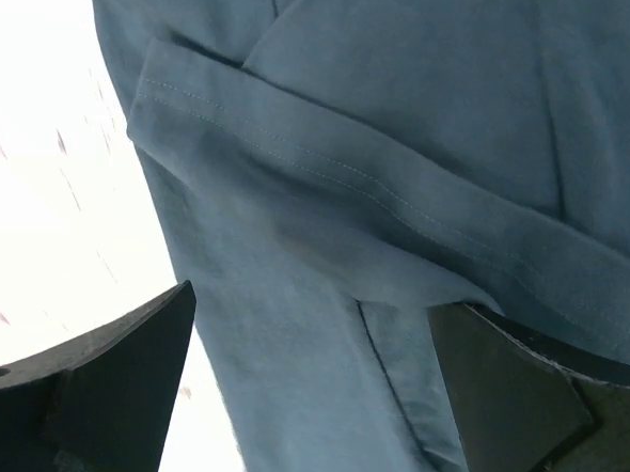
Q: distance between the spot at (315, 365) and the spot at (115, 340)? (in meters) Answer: ~0.109 meters
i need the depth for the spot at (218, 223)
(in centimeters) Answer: ~18.5 centimeters
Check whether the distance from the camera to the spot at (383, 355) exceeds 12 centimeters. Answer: yep
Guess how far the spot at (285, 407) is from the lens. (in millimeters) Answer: ~208 millimeters
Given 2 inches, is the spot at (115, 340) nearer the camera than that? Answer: nope
